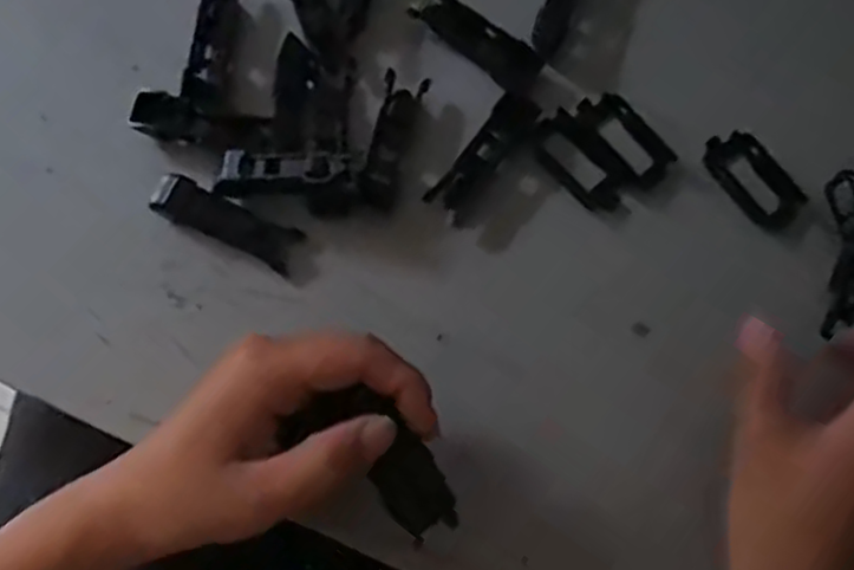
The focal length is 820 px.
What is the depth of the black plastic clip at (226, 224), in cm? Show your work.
Endpoints: (155, 189), (286, 253)
Physical span ≈ 6.4 cm
Apparent span = √((286 − 155)² + (253 − 189)²) = 146 px
Depth = focal length × physical span / apparent span = 820 × 6.4 / 146 = 35.9 cm
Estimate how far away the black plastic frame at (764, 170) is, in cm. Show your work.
Endpoints: (715, 135), (790, 220)
Physical span ≈ 5.2 cm
Apparent span = √((790 − 715)² + (220 − 135)²) = 113 px
Depth = focal length × physical span / apparent span = 820 × 5.2 / 113 = 37.7 cm
